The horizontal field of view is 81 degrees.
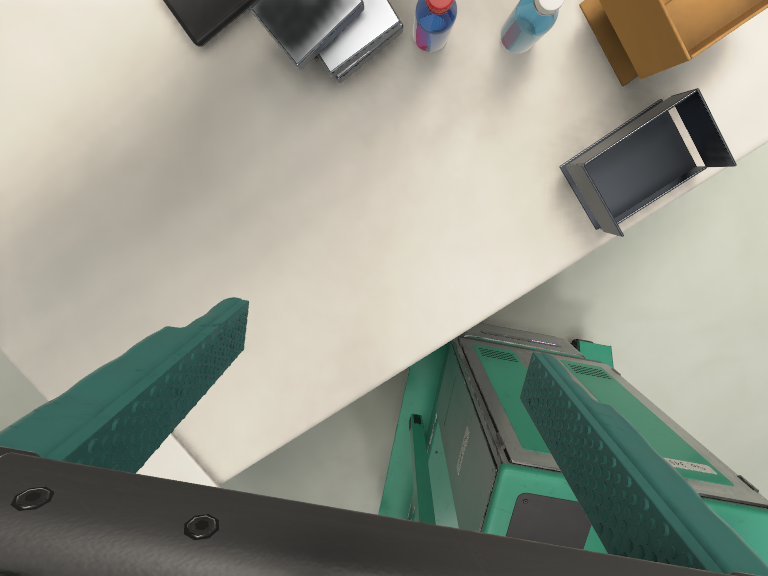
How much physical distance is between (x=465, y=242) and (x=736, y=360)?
1.284 metres

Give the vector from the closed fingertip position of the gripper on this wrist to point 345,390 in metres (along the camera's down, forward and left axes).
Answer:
(0.108, 0.396, 0.053)

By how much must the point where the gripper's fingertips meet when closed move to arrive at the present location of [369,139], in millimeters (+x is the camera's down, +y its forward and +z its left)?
(-201, 319, 18)

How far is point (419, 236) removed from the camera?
55.1 cm

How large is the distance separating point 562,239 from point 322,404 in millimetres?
373

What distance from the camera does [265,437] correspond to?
622mm

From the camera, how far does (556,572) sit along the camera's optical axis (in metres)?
0.068

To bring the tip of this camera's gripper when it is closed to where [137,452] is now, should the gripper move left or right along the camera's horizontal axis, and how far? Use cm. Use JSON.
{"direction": "left", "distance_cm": 6.6}

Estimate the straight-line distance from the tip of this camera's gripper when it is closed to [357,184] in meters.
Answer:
0.366

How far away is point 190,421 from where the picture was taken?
618 millimetres

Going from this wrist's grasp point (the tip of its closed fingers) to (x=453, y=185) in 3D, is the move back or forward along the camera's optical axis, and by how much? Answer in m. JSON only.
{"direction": "forward", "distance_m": 0.329}

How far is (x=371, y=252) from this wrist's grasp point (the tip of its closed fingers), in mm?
358

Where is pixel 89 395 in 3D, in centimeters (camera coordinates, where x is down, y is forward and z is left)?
(2.6, 10.9, 7.1)

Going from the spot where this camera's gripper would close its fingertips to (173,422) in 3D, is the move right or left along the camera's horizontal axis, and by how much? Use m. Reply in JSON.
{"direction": "left", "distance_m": 0.066}

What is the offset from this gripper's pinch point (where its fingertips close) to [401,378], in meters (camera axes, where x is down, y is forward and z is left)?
(0.251, 1.191, -0.052)

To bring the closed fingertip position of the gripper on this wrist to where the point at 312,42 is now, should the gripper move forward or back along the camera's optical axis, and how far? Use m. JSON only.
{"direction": "forward", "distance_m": 0.241}

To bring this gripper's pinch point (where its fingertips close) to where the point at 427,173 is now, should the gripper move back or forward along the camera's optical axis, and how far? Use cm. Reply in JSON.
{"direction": "forward", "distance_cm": 32.7}

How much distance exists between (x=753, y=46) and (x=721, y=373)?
47.02 inches

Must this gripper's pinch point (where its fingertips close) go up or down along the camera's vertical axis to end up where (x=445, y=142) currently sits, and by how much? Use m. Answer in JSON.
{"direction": "up", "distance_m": 0.197}

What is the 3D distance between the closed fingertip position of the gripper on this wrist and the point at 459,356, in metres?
0.800
